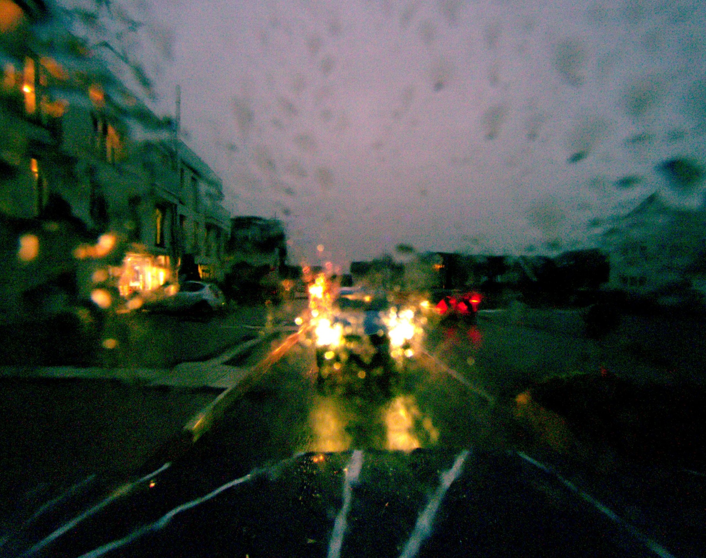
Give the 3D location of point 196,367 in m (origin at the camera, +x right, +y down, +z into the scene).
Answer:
(-2.98, 1.69, 6.06)

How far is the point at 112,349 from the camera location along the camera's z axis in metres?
7.52

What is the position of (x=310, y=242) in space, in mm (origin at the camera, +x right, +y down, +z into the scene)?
(-6756, -5674, 50820)

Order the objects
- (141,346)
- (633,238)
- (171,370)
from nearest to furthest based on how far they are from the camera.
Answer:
(171,370), (141,346), (633,238)

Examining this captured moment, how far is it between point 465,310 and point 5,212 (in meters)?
15.6

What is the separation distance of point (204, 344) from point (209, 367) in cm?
245

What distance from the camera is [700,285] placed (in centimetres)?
2172

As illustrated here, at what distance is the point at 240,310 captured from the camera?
17847mm

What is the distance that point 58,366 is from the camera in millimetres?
5985

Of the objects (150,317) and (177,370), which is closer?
(177,370)

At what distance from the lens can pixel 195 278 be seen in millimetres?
23663

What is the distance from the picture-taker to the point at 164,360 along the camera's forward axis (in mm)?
6505

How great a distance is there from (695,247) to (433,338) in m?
27.1

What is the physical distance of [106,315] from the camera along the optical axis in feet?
45.4

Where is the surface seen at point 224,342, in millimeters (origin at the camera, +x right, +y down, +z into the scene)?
(-3451, 1723, 8582)

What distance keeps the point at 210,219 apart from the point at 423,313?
59.1ft

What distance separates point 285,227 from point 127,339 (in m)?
39.8

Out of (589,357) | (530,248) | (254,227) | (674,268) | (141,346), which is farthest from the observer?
(254,227)

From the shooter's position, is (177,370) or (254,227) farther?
(254,227)

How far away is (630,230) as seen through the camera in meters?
28.6

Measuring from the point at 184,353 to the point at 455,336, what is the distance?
819cm

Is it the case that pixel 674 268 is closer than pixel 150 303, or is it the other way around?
pixel 150 303

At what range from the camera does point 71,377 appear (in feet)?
17.3
